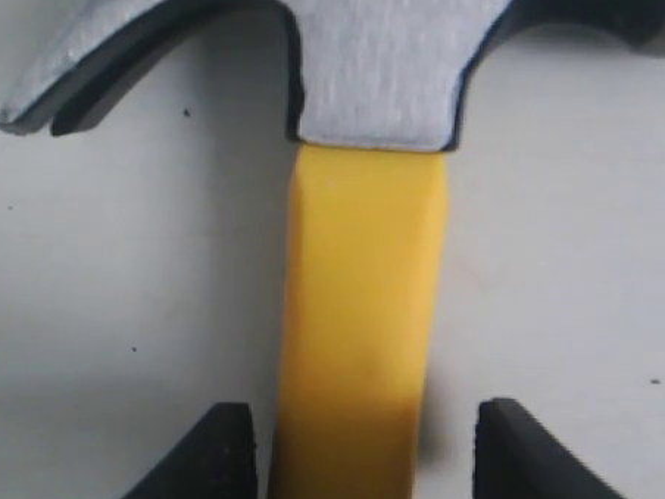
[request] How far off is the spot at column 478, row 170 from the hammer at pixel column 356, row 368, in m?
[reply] 0.044 metres
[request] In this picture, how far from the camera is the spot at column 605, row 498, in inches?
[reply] 3.3 inches
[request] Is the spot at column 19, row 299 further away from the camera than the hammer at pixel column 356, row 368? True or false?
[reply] true
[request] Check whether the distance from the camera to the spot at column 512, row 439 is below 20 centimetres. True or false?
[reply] true
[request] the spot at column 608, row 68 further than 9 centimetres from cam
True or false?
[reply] true
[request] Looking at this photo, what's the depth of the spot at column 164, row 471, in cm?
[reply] 9.3 centimetres
